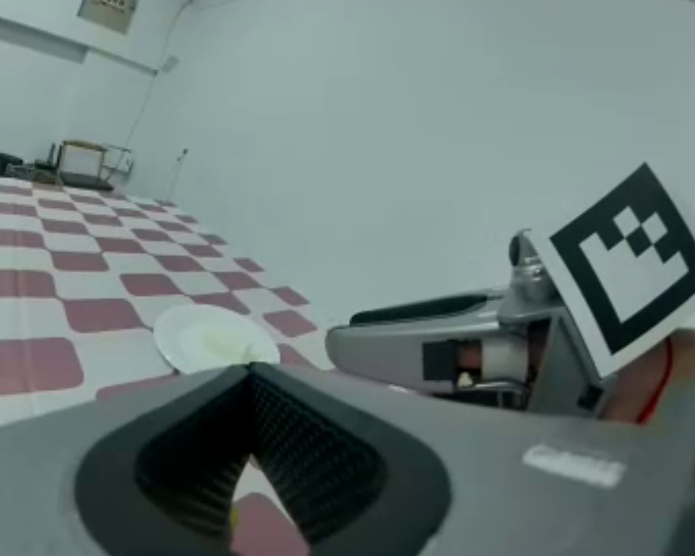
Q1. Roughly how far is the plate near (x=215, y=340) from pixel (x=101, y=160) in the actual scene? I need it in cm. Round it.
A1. 253

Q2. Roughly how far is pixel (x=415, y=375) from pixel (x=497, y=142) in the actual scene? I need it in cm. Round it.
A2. 122

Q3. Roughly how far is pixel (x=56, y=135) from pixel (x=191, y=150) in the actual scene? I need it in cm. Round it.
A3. 127

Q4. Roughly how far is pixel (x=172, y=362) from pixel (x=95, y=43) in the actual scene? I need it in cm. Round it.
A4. 281

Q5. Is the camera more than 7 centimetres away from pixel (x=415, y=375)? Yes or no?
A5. yes

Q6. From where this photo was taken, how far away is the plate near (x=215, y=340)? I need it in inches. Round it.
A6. 14

